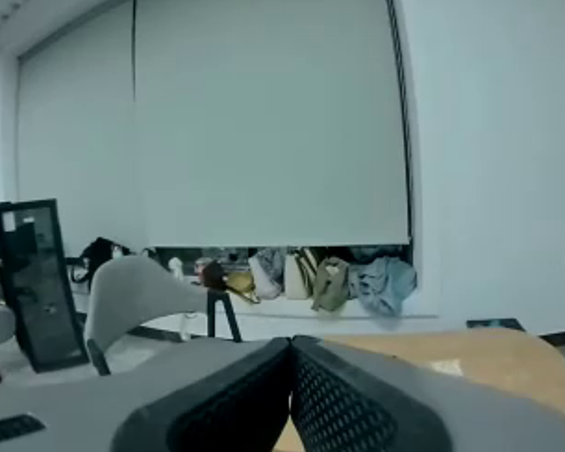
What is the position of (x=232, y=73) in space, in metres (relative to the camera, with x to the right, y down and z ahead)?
(-0.312, -0.918, 1.536)

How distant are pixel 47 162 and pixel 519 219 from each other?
3.52 m

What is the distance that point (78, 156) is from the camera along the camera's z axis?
2003mm

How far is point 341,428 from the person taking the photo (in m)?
0.07

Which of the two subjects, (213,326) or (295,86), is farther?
(295,86)

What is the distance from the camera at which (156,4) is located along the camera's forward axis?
5.224ft

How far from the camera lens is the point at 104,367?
2.230ft

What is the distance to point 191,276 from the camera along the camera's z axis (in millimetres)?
1734

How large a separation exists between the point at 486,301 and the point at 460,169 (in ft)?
2.20

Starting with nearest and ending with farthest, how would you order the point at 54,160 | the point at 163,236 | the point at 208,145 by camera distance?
1. the point at 208,145
2. the point at 163,236
3. the point at 54,160

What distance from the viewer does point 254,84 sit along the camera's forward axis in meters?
1.51

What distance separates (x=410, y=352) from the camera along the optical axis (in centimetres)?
80.8

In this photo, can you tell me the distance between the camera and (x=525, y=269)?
3.626ft

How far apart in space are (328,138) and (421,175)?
538 millimetres

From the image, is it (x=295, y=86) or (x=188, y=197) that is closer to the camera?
(x=295, y=86)

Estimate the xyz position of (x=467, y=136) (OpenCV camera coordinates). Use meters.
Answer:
(0.851, -0.401, 1.093)

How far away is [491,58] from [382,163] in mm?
772

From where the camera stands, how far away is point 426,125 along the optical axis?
1.14 meters

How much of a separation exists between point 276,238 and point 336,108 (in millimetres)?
814

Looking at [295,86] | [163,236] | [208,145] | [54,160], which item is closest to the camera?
[295,86]

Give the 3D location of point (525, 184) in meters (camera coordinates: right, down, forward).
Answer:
(1.138, -0.173, 1.046)

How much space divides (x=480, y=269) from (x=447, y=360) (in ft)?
2.18

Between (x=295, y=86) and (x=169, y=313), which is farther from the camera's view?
(x=295, y=86)
